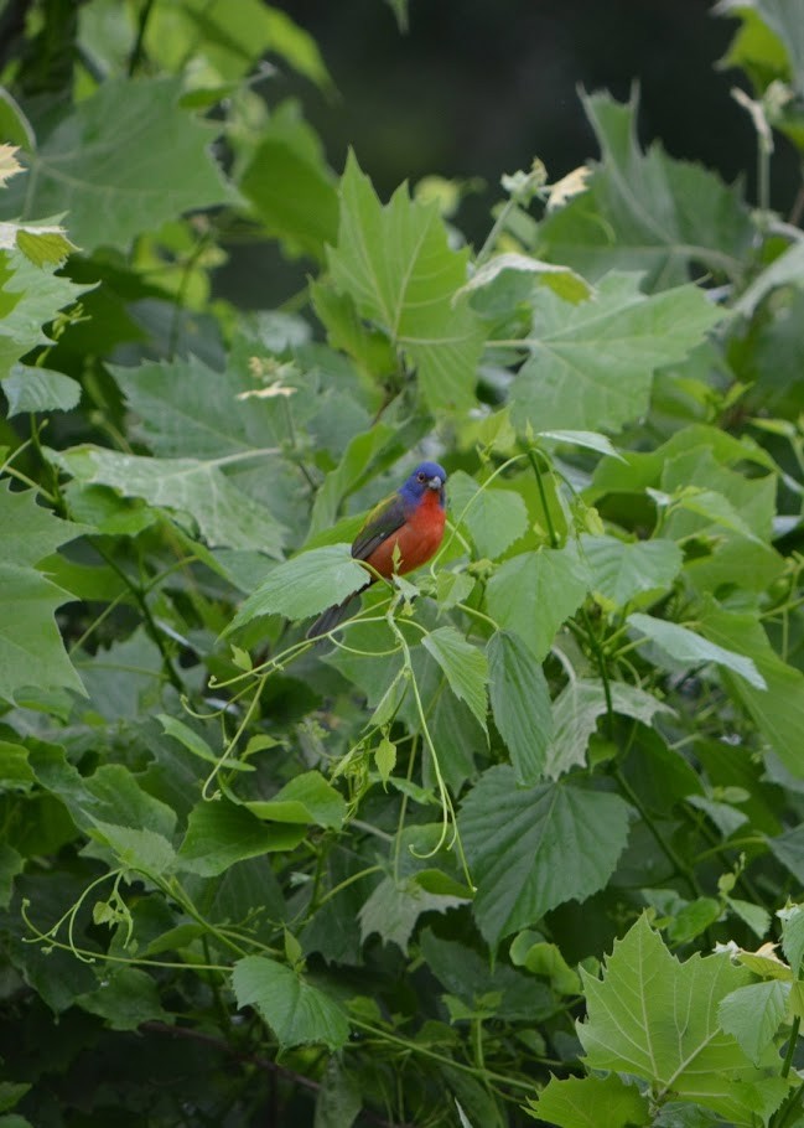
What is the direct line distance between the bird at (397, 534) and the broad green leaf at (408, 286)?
~0.6 feet
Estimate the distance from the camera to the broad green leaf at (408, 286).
~4.6 feet
